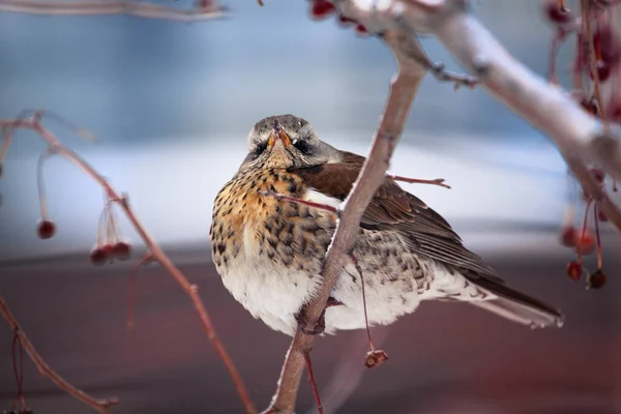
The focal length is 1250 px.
Wider than 70 millimetres? I mean the bird.
A: No B: Yes
B
Length of the berry cluster at <586, 240>?
A: 62 millimetres B: 42 millimetres C: 92 millimetres D: 28 millimetres
A
What is the distance between the camera and the berry cluster at <586, 240>?
A: 1414 millimetres B: 654 millimetres
B
